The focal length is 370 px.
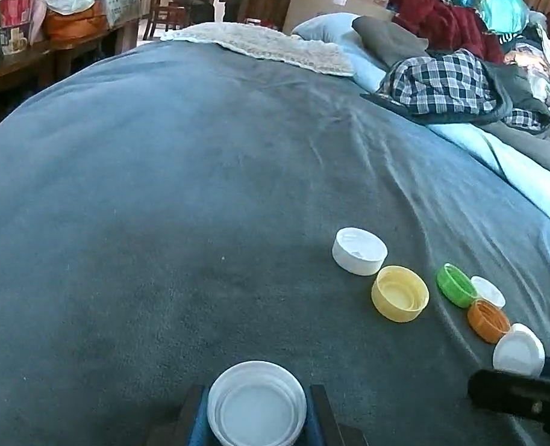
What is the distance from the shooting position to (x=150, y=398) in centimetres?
10.7

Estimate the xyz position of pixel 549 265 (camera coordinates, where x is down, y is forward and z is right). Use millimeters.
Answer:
(28, 329, 310)

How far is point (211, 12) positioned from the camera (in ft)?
11.037

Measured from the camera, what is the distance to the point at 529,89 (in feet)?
2.768

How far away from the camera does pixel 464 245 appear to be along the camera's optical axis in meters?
0.280

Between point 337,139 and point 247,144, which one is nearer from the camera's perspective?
point 247,144

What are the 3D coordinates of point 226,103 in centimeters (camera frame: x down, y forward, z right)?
(-13.0, 37.7, -4.9)

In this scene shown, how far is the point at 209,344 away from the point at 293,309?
0.044m

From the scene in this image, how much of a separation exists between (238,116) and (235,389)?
29.1 centimetres

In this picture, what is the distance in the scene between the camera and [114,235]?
16.8 centimetres

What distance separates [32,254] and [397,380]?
6.89 inches

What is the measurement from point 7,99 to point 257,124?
2.971 feet

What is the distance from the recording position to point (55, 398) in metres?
0.094

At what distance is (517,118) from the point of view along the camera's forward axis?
29.90 inches

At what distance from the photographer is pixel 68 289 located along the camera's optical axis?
133mm

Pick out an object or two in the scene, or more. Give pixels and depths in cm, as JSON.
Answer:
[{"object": "wide white cap", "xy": [256, 418], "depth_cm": 9.9}, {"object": "grey blanket", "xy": [71, 259], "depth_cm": 14.7}]

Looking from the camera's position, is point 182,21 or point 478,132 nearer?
point 478,132

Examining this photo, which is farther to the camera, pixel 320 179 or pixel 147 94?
pixel 147 94
